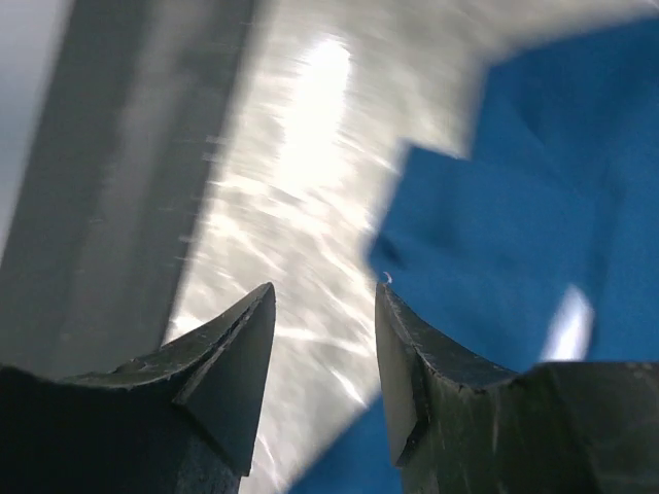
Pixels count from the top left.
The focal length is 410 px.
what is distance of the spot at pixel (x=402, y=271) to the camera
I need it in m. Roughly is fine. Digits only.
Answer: 0.23
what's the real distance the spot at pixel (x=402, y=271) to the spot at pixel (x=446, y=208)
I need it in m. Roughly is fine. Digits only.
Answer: 0.04
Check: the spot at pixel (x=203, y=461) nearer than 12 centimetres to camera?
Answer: Yep
